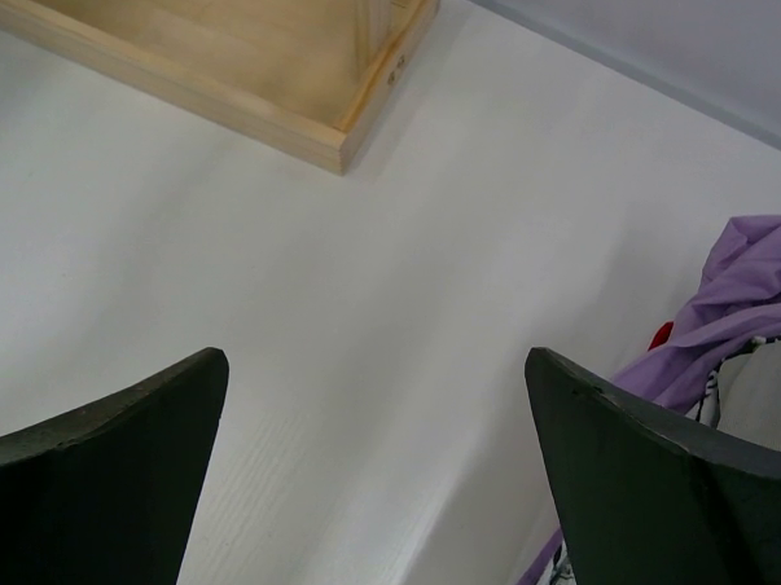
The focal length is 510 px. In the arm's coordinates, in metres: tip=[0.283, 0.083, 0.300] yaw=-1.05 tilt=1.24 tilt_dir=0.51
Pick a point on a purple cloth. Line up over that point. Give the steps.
Purple cloth: pixel (749, 297)
Where the gripper would land: (363, 438)
Offset right in the image ≈ 0.227 m
Offset up in the image ≈ 0.069 m
Image right, in the arm's axes = (cos(yaw), sin(yaw)) = (cos(-1.05), sin(-1.05)) = (0.498, -0.867)
Image up, in the arm's axes = (-sin(yaw), cos(yaw)) = (0.867, 0.498)
Move = offset right × image right + offset up × image up = 0.227 × (0.498, -0.867) + 0.069 × (0.867, 0.498) = (0.173, -0.162) m
New position = tip + move = (0.283, 0.083) + (0.173, -0.162) = (0.456, -0.079) m
Length of the move = √(0.173² + (-0.162)²) = 0.237 m
Lined up to begin with (within 0.02 m)? 0.237 ≥ 0.02, so no
